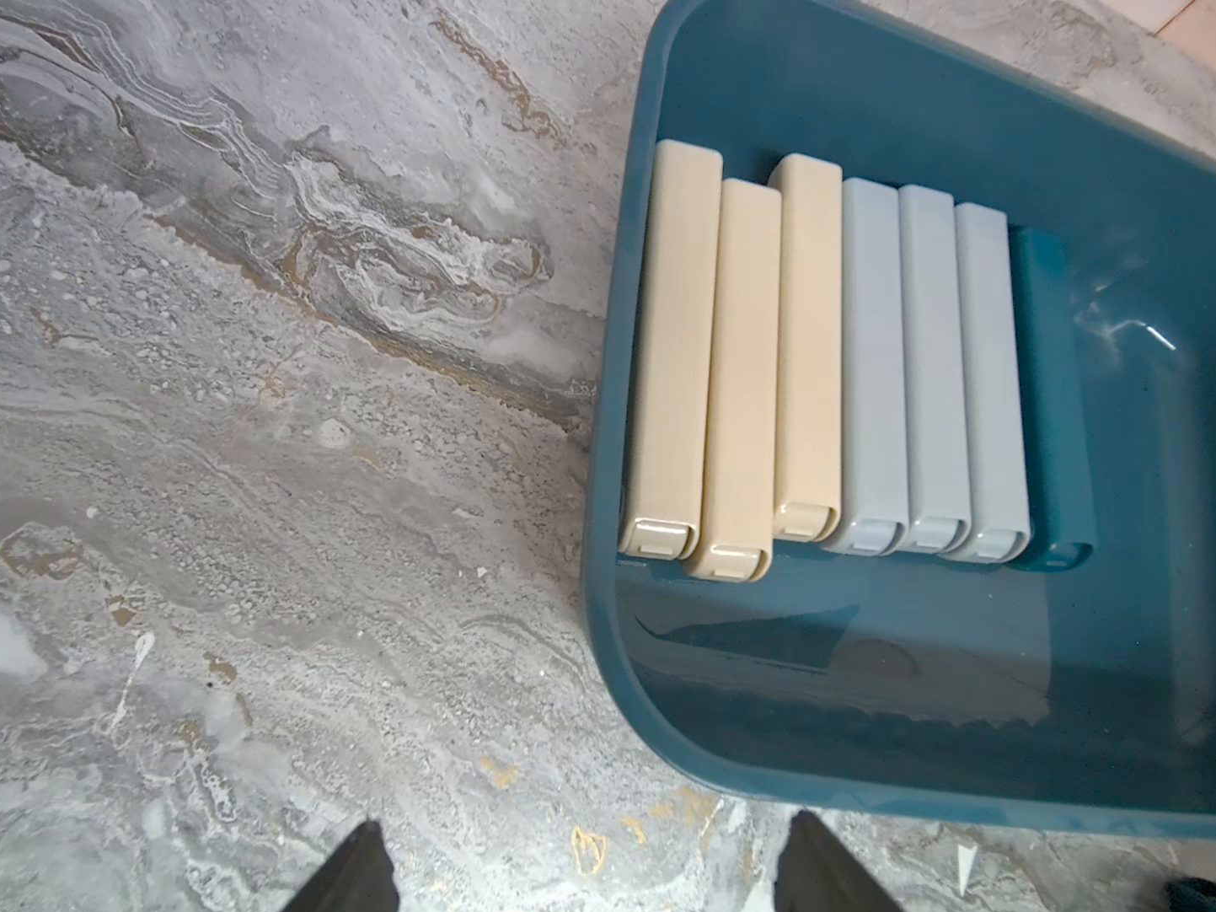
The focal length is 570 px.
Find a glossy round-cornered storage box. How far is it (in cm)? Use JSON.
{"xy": [1193, 570], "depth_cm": 27.9}
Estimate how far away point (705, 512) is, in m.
0.19
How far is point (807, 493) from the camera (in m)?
0.20
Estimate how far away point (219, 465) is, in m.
0.19
